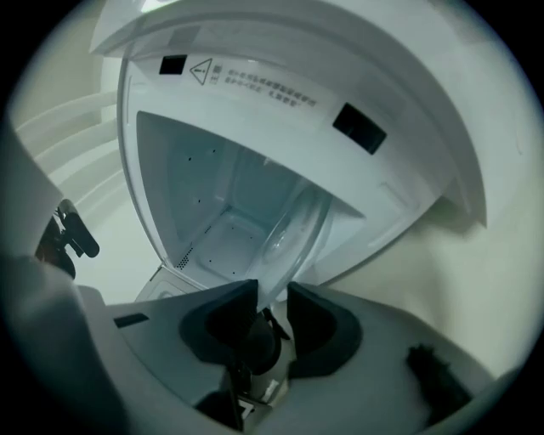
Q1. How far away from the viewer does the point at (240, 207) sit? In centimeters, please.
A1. I'd say 44.2 centimeters.

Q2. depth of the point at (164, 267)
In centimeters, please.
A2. 21.9 centimeters from the camera.

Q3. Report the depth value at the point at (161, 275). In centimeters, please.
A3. It's about 20.6 centimeters away.

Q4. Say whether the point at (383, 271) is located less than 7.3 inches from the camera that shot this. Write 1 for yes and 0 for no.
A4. 1

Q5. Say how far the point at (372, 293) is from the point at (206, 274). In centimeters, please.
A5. approx 30.7 centimeters

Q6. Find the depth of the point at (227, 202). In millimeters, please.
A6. Around 394 millimeters.

